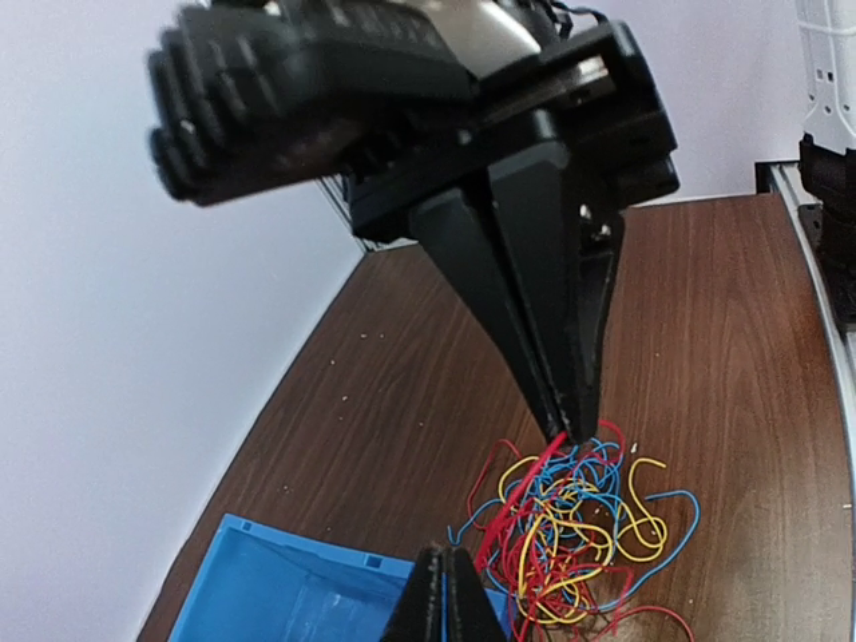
Does the blue bin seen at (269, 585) appear on the left or right relative to the tool tip? Tell me briefly.

Confirmed: left.

would 200 millimetres of forward travel leave the gripper short of the blue bin
(yes/no)

No

